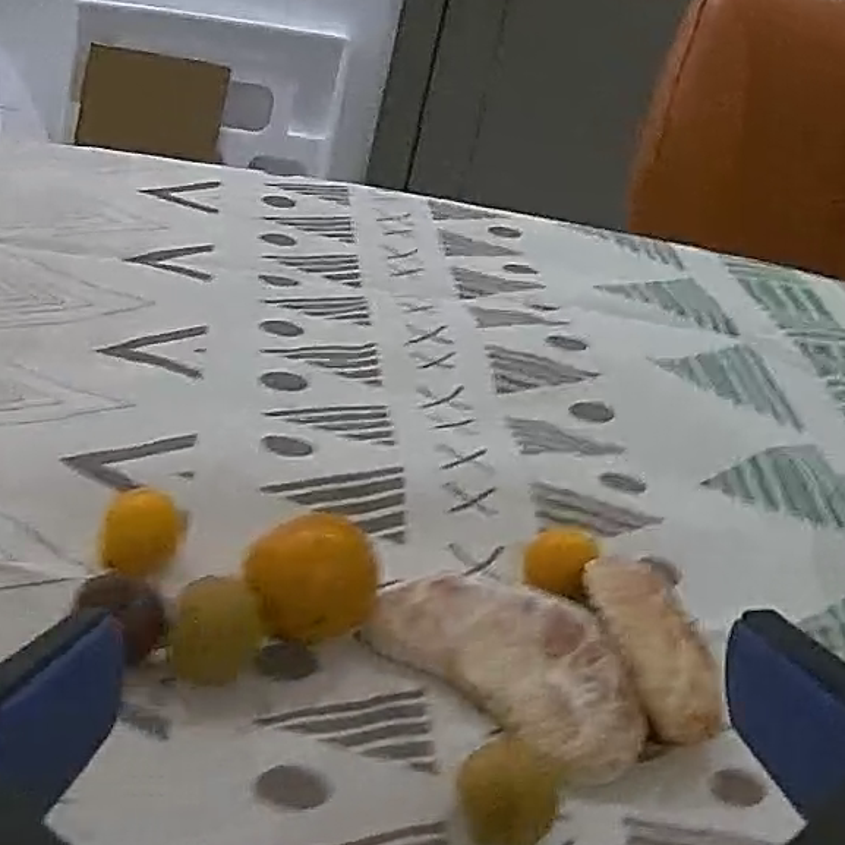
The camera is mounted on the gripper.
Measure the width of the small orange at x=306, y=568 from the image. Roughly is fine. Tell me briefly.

The small orange at x=306, y=568 is approximately 3 cm in width.

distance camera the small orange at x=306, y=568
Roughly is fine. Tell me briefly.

From the viewpoint of this photo, the small orange at x=306, y=568 is 29 cm away.

